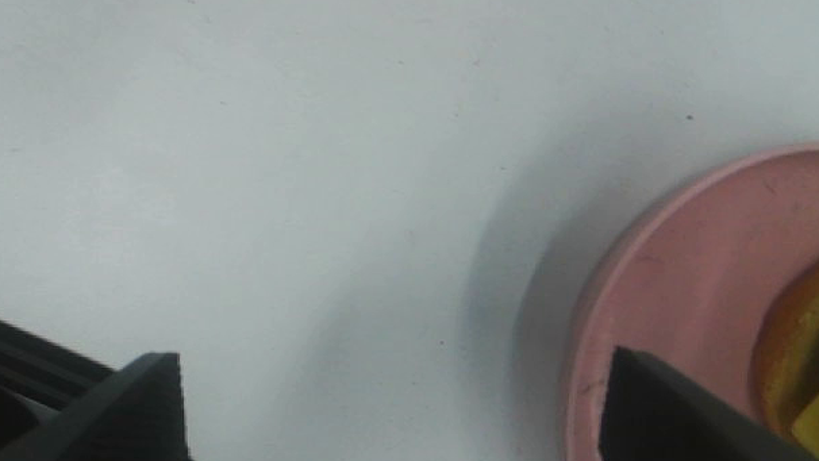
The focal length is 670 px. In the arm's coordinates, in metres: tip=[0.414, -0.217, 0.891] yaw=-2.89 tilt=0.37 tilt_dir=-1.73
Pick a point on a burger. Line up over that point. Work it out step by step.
Burger: at (802, 354)
Spot straight below the gripper: (329, 300)
Offset right in the image ≈ 0.167 m
Offset up in the image ≈ -0.017 m
Image right, in the arm's axes = (cos(yaw), sin(yaw)) = (cos(-2.89), sin(-2.89)) = (-0.969, -0.249)
Image up, in the arm's axes = (-sin(yaw), cos(yaw)) = (0.249, -0.969)
Move = offset right · image right + offset up · image up = 0.167 · (-0.969, -0.249) + (-0.017) · (0.249, -0.969) = (-0.166, -0.025) m
Target = tip + move = (0.414, -0.217) + (-0.166, -0.025) = (0.248, -0.242) m
Distance to move = √((-0.166)² + (-0.025)²) = 0.168 m
Already lined up (within 0.02 m)? 0.168 ≥ 0.02, so no
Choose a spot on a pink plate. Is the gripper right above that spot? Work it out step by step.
Pink plate: at (664, 321)
Spot straight below the gripper: (329, 300)
Offset right in the image ≈ 0.133 m
Offset up in the image ≈ -0.009 m
Image right, in the arm's axes = (cos(yaw), sin(yaw)) = (cos(-2.89), sin(-2.89)) = (-0.969, -0.249)
Image up, in the arm's axes = (-sin(yaw), cos(yaw)) = (0.249, -0.969)
Move = offset right · image right + offset up · image up = 0.133 · (-0.969, -0.249) + (-0.009) · (0.249, -0.969) = (-0.131, -0.024) m
Target = tip + move = (0.414, -0.217) + (-0.131, -0.024) = (0.283, -0.241) m
Distance to move = √((-0.131)² + (-0.024)²) = 0.133 m
Lined up (within 0.02 m)? 0.133 ≥ 0.02, so no
